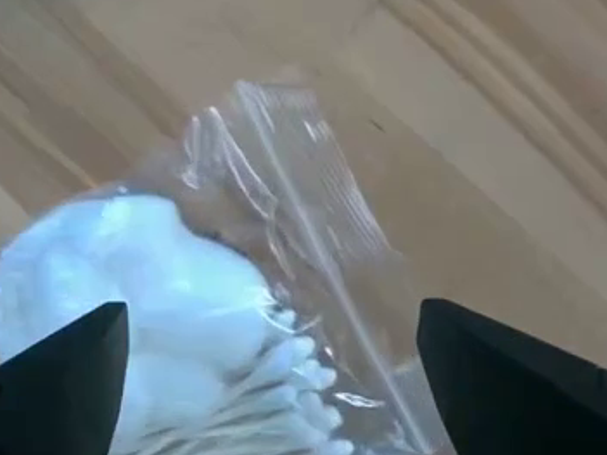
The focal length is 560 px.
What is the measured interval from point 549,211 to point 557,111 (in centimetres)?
2.4

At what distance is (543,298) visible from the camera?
14.9cm

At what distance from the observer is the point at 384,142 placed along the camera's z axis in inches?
5.83

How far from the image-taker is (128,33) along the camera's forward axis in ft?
0.49

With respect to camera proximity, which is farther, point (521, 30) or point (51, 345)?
point (521, 30)

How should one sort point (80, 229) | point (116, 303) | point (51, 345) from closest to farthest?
1. point (51, 345)
2. point (116, 303)
3. point (80, 229)

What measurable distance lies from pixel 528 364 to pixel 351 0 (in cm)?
10.2

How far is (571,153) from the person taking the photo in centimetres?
14.6

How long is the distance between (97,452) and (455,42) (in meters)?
0.12

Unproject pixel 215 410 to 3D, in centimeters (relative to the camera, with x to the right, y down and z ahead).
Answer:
(-2.2, 4.6, 13.9)

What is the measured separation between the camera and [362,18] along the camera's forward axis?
0.15 meters

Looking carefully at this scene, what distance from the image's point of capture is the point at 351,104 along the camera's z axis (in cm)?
14.8

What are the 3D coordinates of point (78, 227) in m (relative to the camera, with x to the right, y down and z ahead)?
(-0.057, 0.000, 0.137)

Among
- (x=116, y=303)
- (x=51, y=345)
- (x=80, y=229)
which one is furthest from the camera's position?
(x=80, y=229)

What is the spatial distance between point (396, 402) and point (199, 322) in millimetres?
57

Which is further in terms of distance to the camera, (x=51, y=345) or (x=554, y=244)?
(x=554, y=244)

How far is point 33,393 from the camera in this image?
0.211ft

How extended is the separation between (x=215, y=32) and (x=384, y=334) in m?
0.09

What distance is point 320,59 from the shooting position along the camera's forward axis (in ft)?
0.48

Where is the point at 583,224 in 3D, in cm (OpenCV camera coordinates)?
(6.7, -0.1, 14.7)

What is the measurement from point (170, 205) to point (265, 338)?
0.134 feet

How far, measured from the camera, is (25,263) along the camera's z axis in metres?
0.14
